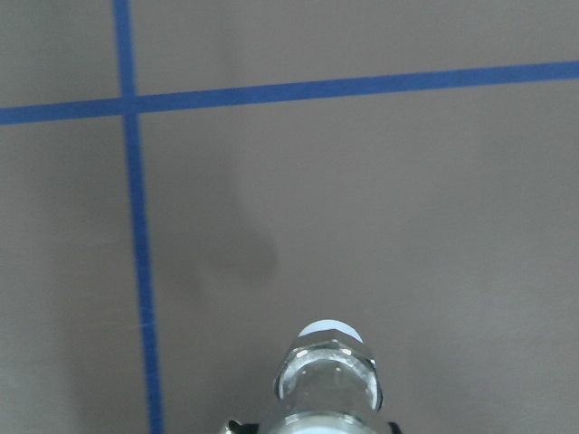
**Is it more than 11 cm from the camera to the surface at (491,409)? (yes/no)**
Yes

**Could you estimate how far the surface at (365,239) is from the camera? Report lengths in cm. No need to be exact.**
26

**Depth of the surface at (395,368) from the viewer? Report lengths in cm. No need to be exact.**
27

